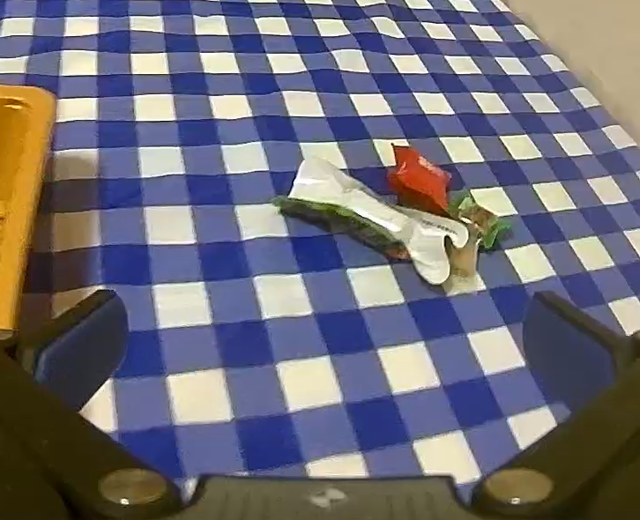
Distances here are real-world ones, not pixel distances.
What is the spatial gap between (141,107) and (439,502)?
16.56 inches

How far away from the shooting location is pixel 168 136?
0.43 metres

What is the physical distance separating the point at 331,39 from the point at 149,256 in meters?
0.28

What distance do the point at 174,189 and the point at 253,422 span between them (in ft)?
0.52

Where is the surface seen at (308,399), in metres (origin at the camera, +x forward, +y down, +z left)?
(0.322, 0.070, 0.005)

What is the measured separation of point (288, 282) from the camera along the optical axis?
36.8cm

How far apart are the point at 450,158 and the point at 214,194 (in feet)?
0.58

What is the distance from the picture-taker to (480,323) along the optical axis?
374mm

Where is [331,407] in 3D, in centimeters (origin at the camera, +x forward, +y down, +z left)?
(32.2, 7.4, -0.5)

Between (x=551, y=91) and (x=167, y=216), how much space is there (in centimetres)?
37.4

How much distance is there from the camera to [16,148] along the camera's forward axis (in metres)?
0.34

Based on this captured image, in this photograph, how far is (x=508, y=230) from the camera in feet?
1.42

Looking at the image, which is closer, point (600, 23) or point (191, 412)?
point (191, 412)

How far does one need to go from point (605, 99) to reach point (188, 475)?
49.9 cm

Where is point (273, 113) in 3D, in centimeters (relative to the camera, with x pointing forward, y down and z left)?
(46.3, -10.5, 3.3)

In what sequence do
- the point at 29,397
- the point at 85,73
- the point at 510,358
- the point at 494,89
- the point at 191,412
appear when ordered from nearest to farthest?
the point at 29,397 → the point at 191,412 → the point at 510,358 → the point at 85,73 → the point at 494,89

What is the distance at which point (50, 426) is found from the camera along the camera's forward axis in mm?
74

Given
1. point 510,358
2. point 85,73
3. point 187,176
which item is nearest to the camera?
point 510,358

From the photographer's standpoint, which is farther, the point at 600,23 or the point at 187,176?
the point at 600,23

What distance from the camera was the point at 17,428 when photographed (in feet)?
0.24

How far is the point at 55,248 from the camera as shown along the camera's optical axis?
13.74 inches

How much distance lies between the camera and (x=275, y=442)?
303 millimetres

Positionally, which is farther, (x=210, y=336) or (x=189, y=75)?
(x=189, y=75)
